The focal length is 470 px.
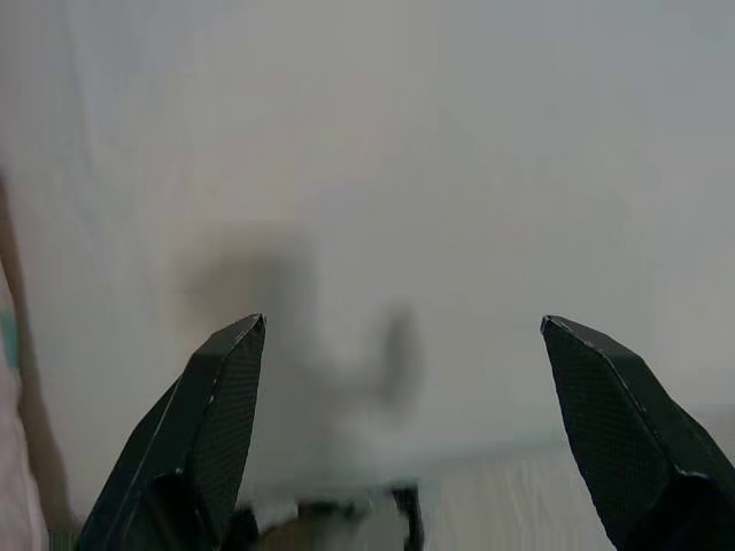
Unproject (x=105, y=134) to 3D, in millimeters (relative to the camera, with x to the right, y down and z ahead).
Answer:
(-153, -79, 271)

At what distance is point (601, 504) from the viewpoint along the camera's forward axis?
8.3cm

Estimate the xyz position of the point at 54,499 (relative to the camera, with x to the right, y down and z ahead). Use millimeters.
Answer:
(-157, 116, 233)

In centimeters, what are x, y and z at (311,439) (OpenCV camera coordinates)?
(-2.6, 8.0, 21.9)

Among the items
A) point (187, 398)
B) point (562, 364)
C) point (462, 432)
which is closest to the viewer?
point (187, 398)

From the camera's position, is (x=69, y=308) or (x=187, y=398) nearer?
(x=187, y=398)

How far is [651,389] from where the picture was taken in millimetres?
76

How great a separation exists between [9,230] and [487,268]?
0.869 feet

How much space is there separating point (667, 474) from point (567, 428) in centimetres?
3.3

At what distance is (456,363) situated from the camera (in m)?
0.216

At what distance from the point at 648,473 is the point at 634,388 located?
0.013 meters

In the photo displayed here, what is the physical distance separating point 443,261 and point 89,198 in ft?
0.660

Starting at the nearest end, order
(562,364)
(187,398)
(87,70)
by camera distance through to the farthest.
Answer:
1. (187,398)
2. (562,364)
3. (87,70)

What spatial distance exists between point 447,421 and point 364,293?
71 millimetres

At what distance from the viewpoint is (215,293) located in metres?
0.237

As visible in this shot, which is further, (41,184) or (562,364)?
(41,184)

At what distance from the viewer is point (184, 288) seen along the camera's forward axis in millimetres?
240

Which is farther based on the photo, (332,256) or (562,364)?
(332,256)

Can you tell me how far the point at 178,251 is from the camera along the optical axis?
0.246m

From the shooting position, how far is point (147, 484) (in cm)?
6.3

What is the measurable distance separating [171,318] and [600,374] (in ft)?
0.686

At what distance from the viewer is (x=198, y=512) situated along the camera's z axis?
0.068m

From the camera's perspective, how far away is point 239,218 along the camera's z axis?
24.5 centimetres
